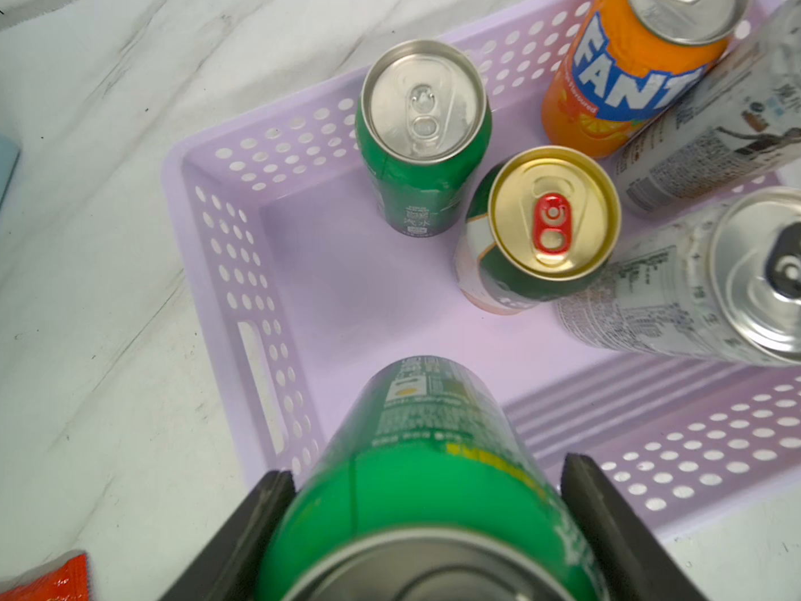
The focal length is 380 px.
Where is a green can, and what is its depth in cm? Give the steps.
Location: (425, 113)
Edge pixels: (363, 157), (490, 116)
Apparent size = √((490 - 363)² + (157 - 116)²) = 133 px
True size ≈ 5.6 cm
Depth = focal length · true size / apparent size = 380 · 5.6 / 133 = 16.0 cm
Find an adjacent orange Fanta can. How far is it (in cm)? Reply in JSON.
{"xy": [671, 4], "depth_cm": 16.1}
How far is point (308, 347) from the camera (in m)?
0.261
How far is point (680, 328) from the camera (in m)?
0.140
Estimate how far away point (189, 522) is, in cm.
25.1
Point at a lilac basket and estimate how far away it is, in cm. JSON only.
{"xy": [322, 295], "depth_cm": 26.5}
